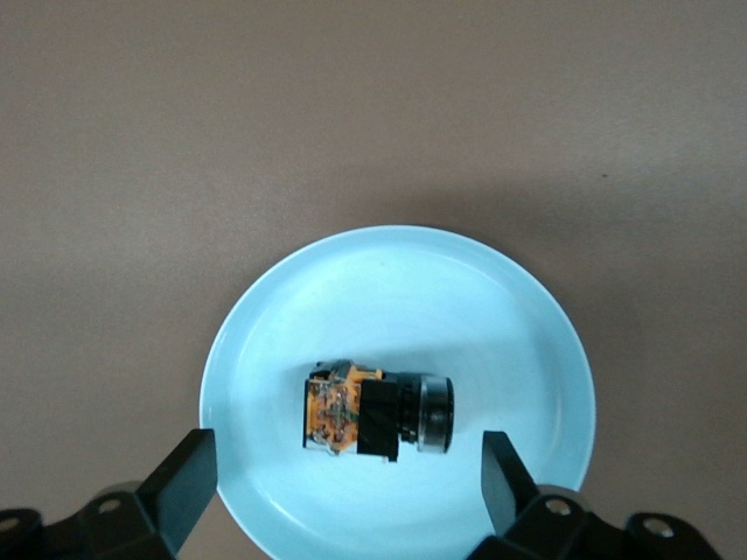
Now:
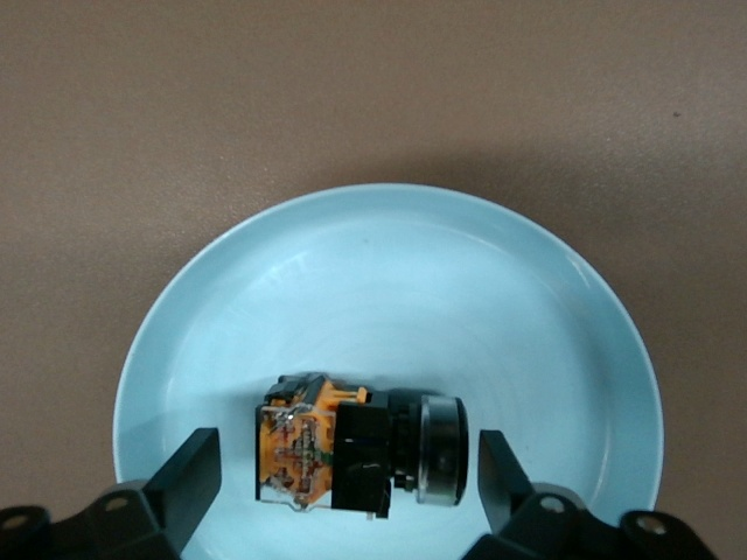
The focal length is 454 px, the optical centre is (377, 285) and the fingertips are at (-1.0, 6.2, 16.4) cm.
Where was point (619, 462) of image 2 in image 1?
[566, 427]
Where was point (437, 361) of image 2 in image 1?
[432, 350]
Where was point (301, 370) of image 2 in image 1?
[333, 357]
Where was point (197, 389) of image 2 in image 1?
[258, 370]
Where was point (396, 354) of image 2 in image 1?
[403, 345]
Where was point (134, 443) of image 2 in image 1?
[214, 411]
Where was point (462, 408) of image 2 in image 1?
[451, 385]
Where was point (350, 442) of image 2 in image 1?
[371, 406]
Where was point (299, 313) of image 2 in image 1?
[332, 315]
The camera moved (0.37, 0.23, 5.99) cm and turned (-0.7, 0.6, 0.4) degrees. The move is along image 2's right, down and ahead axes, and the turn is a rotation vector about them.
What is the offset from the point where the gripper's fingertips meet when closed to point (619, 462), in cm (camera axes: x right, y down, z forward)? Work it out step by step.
Same point in image 1: (566, 427)
Lens distortion: small
Without the rotation = (566, 427) rotated by (0.7, -0.6, -0.4) degrees = (561, 419)
Disparity in x = 561 - 619 = -58 px
Pixels from centre = 561 - 377 = 184 px
Depth = (focal length * move right - pixels from centre * move ahead) / disparity = (454 * 0.37 - 184 * 5.99) / (-58) = (167.98 - 1102.16) / (-58) = -934.18 / (-58) = 16.1 cm
Right of the camera ~ 8.7 cm
Down from the camera ~ 6.4 cm
From the fingertips = (right, down, depth) - fingertips = (8.7, 6.4, 16.1) - (-1.0, 6.2, 16.4) = (9.7, 0.2, -0.3) cm
Between the fingers? no
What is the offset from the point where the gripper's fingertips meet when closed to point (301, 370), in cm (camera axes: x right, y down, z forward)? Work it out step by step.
Same point in image 1: (333, 357)
Lens distortion: small
Without the rotation = (333, 357) rotated by (0.7, -0.6, -0.4) degrees = (329, 352)
Disparity in x = 329 - 301 = 28 px
Pixels from centre = 329 - 377 = -48 px
Depth = (focal length * move right - pixels from centre * move ahead) / disparity = (454 * 0.37 - (-48) * 5.99) / 28 = (167.98 - (-287.52)) / 28 = 455.5 / 28 = 16.3 cm
Right of the camera = (x - centre x) * depth / focal length = (301 - 377) * 16.3 / 454 = -2.7 cm
Down from the camera = (y - centre y) * depth / focal length = (370 - 285) * 16.3 / 454 = 3.1 cm
From the fingertips = (right, down, depth) - fingertips = (-2.7, 3.1, 16.3) - (-1.0, 6.2, 16.4) = (-1.7, -3.1, -0.1) cm
Between the fingers? no
